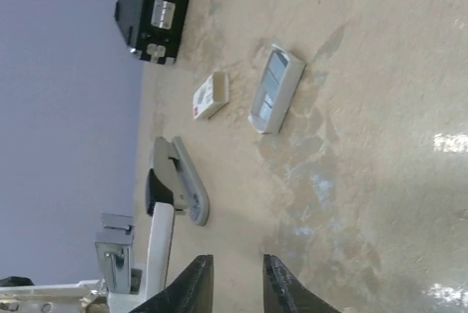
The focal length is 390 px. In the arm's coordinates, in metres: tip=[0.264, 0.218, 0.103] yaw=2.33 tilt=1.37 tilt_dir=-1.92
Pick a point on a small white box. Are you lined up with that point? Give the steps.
Small white box: at (213, 95)
Going straight down, the gripper lands at: (408, 269)
Error right in the picture ≈ -0.183 m
Error up in the picture ≈ 0.171 m
Picture right, in the arm's axes = (cos(yaw), sin(yaw)) = (cos(2.33), sin(2.33)) = (-0.688, 0.725)
Picture up, in the arm's axes = (-sin(yaw), cos(yaw)) = (-0.725, -0.688)
Move = error right × picture right + error up × picture up = -0.183 × (-0.688, 0.725) + 0.171 × (-0.725, -0.688) = (0.002, -0.250) m
Goal = tip + move = (0.264, 0.218) + (0.002, -0.250) = (0.266, -0.032) m
Length of the move = √(0.002² + (-0.250)²) = 0.250 m
Lined up (within 0.02 m)? 0.250 ≥ 0.02, so no
